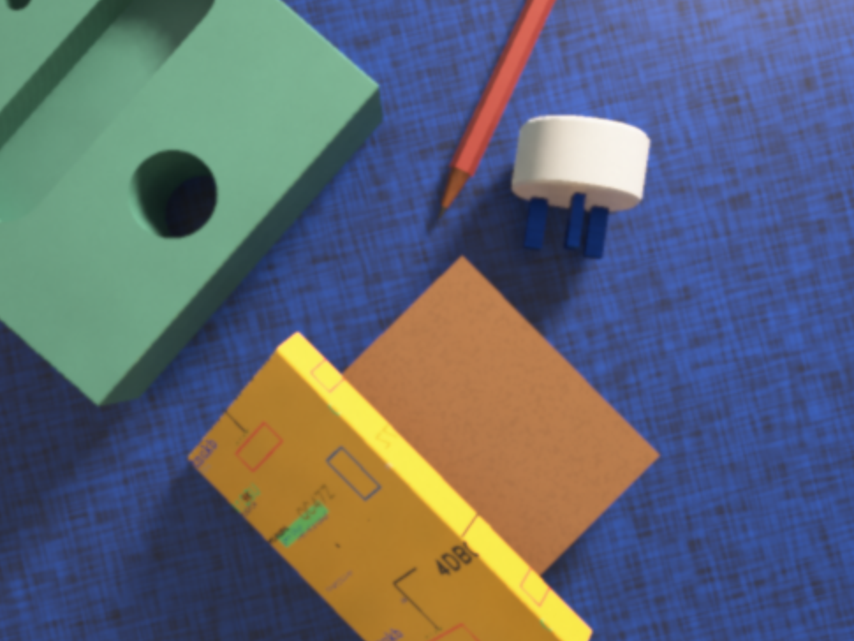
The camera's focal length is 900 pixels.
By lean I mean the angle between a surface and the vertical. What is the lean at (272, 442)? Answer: Approx. 48 deg.
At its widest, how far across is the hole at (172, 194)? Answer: Approx. 0.03 meters.
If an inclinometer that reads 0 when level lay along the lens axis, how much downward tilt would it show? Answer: Approx. 88 deg.
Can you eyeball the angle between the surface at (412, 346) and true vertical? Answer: Approx. 90 deg.
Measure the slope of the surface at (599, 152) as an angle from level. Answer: Approx. 4 deg.
